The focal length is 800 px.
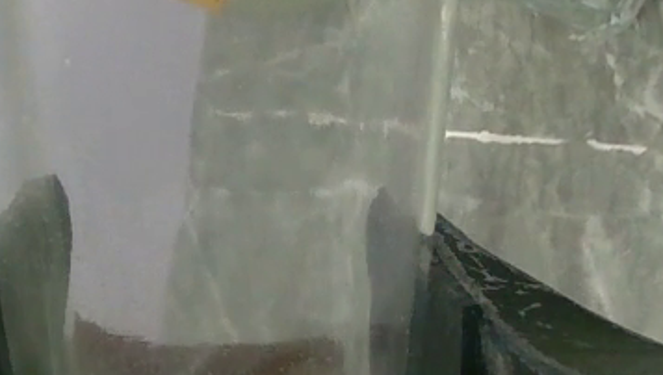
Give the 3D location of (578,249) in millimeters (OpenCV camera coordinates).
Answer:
(116, 28, 396)

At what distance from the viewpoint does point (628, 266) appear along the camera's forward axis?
14.77 inches

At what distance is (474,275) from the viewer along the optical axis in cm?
10.3

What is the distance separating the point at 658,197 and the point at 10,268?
0.324 m

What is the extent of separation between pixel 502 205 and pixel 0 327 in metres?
0.359

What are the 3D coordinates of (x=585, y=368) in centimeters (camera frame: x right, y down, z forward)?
(2.2, 1.5, 7.4)

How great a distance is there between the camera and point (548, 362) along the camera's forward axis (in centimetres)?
7.5

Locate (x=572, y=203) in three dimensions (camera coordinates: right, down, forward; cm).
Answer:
(11.5, 0.7, 40.1)

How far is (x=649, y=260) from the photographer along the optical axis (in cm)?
36.9

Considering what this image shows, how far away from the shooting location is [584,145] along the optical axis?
15.74 inches

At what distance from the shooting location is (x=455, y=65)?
472 mm

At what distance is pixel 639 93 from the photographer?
14.97 inches

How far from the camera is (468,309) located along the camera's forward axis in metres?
0.092

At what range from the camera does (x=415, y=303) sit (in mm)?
109
